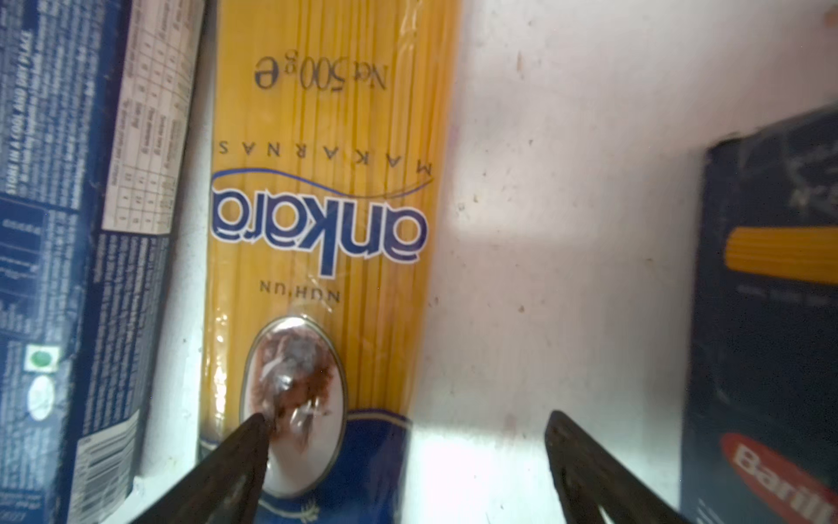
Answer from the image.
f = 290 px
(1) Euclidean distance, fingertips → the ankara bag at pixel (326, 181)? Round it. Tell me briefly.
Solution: 8cm, roughly.
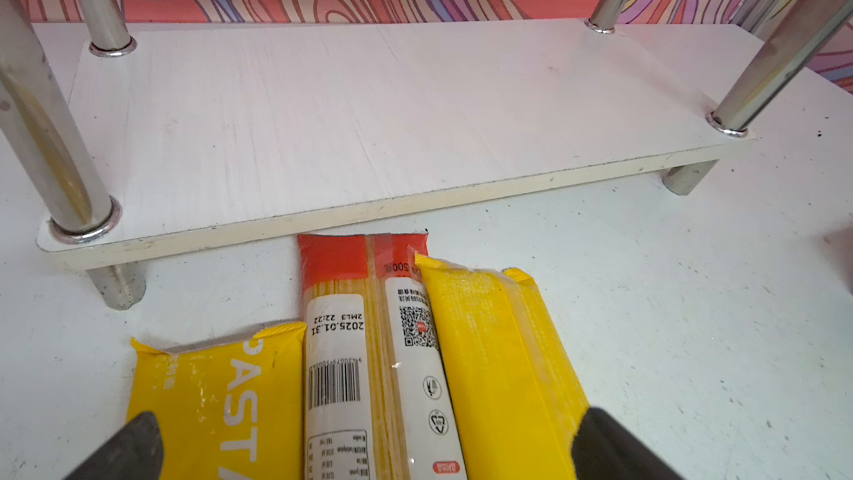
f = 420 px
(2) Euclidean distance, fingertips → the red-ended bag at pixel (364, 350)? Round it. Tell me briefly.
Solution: 13cm, roughly.
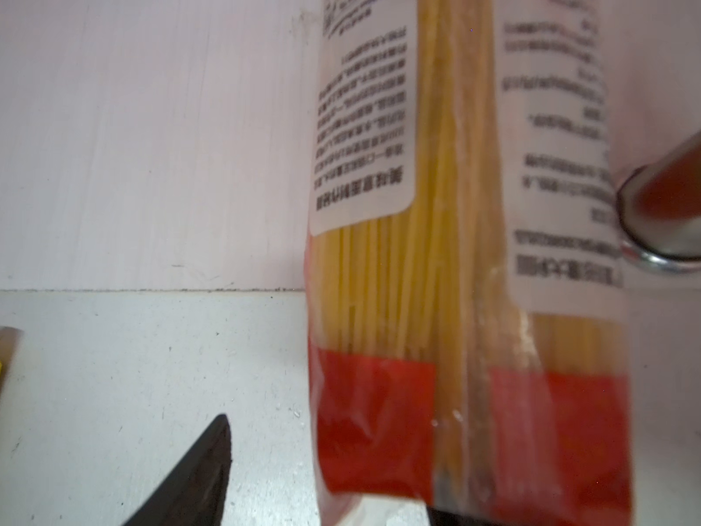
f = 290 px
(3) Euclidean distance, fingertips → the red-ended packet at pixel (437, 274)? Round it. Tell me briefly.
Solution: 6cm, roughly.
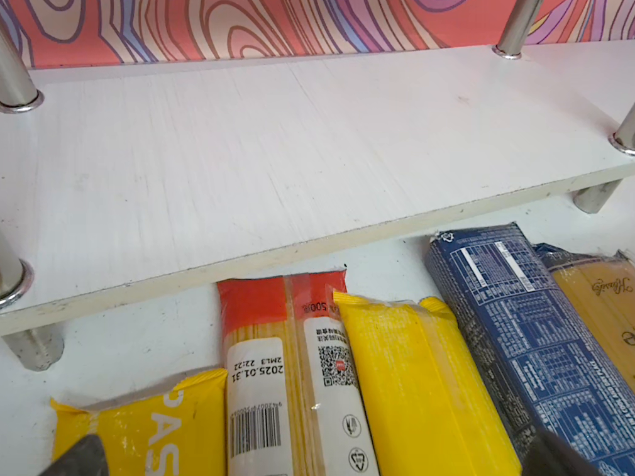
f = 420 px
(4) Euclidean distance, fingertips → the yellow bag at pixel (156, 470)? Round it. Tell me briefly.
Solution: 14cm, roughly.
